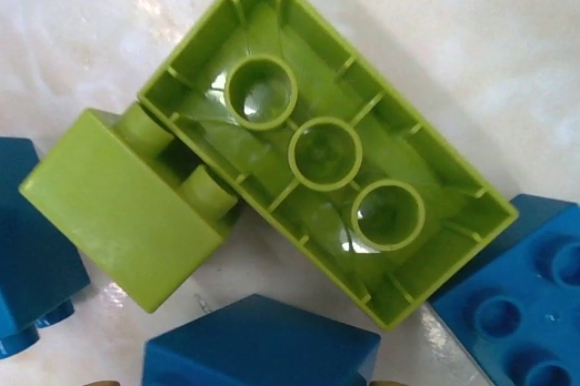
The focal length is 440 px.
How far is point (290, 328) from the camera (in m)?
0.089
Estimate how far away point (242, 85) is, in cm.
8.2
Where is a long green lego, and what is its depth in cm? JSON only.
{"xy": [262, 90], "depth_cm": 8.6}
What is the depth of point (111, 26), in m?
0.098
